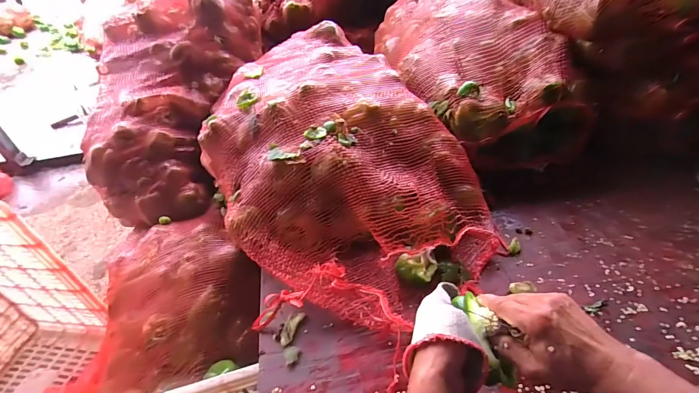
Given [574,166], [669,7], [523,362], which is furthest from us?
[574,166]

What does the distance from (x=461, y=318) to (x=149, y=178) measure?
29.14 inches

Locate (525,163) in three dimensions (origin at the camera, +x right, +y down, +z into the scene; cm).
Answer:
(36.9, -6.8, 73.8)

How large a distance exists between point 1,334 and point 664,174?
1621 mm

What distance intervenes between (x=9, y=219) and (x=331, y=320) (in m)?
0.652

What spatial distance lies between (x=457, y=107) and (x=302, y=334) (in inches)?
20.20

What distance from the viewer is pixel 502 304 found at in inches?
15.20

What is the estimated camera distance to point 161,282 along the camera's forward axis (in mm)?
729

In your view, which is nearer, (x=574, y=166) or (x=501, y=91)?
(x=501, y=91)

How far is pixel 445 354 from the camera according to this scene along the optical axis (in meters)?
0.359

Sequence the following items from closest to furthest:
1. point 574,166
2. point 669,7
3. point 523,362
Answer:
point 523,362 < point 669,7 < point 574,166

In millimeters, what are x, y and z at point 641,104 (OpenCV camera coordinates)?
(621, -195, 751)

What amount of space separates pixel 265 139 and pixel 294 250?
0.678 ft

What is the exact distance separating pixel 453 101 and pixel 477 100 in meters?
0.047

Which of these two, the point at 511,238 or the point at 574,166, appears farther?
the point at 574,166

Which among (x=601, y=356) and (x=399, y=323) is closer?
(x=601, y=356)

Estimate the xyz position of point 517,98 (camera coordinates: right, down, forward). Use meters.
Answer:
(0.343, -0.199, 0.718)

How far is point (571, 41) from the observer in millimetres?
748

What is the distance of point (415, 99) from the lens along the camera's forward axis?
0.688 meters

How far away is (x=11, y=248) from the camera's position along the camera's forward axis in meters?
0.766

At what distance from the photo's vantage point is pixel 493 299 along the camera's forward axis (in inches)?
15.74

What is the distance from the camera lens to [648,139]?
2.574ft

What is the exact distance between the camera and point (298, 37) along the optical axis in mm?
917
